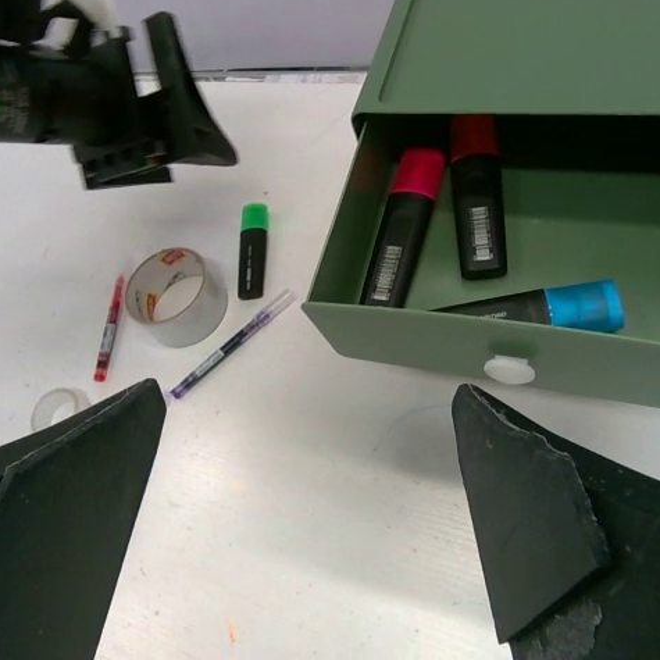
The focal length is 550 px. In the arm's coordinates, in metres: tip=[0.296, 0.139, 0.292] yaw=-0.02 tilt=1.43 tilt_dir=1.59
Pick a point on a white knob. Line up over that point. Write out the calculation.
White knob: at (503, 368)
Spot straight below the gripper: (426, 553)
Offset right in the picture ≈ 0.059 m
Offset up in the picture ≈ 0.046 m
Picture right, in the arm's axes = (cos(yaw), sin(yaw)) = (cos(-0.02), sin(-0.02)) = (1.000, -0.020)
Picture up, in the arm's axes = (-sin(yaw), cos(yaw)) = (0.020, 1.000)
Move = offset right × picture right + offset up × picture up = 0.059 × (1.000, -0.020) + 0.046 × (0.020, 1.000) = (0.060, 0.045) m
New position = tip + move = (0.296, 0.139) + (0.060, 0.045) = (0.356, 0.184) m
Distance to move = √(0.060² + 0.045²) = 0.075 m
Lined up to begin with (within 0.02 m)? 0.075 ≥ 0.02, so no
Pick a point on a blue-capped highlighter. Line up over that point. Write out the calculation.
Blue-capped highlighter: at (589, 306)
Spot straight below the gripper: (426, 553)
Offset right in the picture ≈ 0.103 m
Offset up in the picture ≈ 0.081 m
Picture right, in the arm's axes = (cos(yaw), sin(yaw)) = (cos(-0.02), sin(-0.02)) = (1.000, -0.020)
Picture up, in the arm's axes = (-sin(yaw), cos(yaw)) = (0.020, 1.000)
Move = offset right × picture right + offset up × picture up = 0.103 × (1.000, -0.020) + 0.081 × (0.020, 1.000) = (0.105, 0.079) m
New position = tip + move = (0.296, 0.139) + (0.105, 0.079) = (0.401, 0.218) m
Distance to move = √(0.105² + 0.079²) = 0.131 m
Lined up to begin with (within 0.02 m)? 0.131 ≥ 0.02, so no
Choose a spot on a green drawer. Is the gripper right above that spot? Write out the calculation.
Green drawer: at (637, 145)
Spot straight below the gripper: (426, 553)
Offset right in the picture ≈ 0.151 m
Offset up in the picture ≈ 0.183 m
Picture right, in the arm's axes = (cos(yaw), sin(yaw)) = (cos(-0.02), sin(-0.02)) = (1.000, -0.020)
Picture up, in the arm's axes = (-sin(yaw), cos(yaw)) = (0.020, 1.000)
Move = offset right × picture right + offset up × picture up = 0.151 × (1.000, -0.020) + 0.183 × (0.020, 1.000) = (0.155, 0.180) m
New position = tip + move = (0.296, 0.139) + (0.155, 0.180) = (0.451, 0.319) m
Distance to move = √(0.155² + 0.180²) = 0.238 m
Lined up (within 0.02 m)? 0.238 ≥ 0.02, so no
